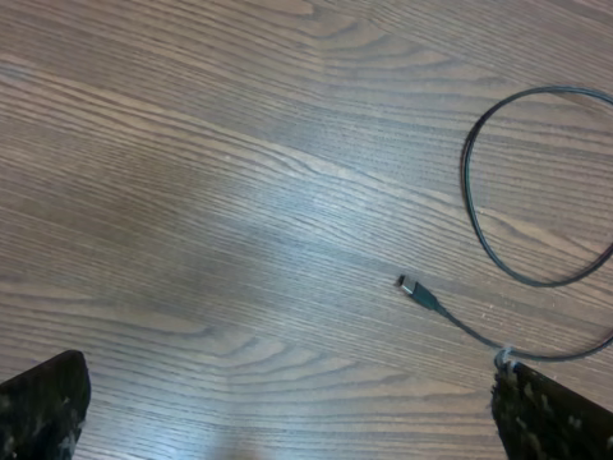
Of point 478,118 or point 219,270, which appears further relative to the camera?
point 478,118

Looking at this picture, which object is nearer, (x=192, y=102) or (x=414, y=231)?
(x=192, y=102)

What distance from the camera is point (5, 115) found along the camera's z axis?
12.49 inches

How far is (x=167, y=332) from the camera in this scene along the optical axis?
13.47 inches

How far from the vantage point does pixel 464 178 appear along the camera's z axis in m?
0.38

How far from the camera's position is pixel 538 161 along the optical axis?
0.39m

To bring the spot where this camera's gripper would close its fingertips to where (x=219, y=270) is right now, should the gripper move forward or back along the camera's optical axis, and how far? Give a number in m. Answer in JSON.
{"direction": "forward", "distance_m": 0.252}

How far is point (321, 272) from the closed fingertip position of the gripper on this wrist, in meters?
0.27

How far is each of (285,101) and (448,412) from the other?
1.039 feet

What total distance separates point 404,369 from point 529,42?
1.057 feet

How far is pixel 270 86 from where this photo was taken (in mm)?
349

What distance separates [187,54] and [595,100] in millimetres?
380

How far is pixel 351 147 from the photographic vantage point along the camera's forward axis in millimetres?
362

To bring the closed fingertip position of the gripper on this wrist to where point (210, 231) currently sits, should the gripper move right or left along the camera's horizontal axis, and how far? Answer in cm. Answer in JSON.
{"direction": "left", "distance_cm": 7.7}

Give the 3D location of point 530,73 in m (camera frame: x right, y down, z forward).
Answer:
(0.208, -0.145, 0.387)

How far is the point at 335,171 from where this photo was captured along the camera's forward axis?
0.36 metres

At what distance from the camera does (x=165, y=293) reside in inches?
13.42

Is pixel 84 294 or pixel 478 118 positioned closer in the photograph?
pixel 84 294

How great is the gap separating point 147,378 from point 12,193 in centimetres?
18.4

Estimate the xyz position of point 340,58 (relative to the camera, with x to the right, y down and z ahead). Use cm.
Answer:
(2.9, -14.8, 35.7)

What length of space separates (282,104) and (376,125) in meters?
0.08

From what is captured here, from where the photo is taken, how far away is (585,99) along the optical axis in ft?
1.30

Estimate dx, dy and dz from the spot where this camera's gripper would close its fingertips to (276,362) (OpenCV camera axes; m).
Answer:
(-0.023, 0.080, 0.262)

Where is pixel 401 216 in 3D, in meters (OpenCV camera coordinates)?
(0.084, -0.012, 0.371)

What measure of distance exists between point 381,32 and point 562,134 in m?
0.20
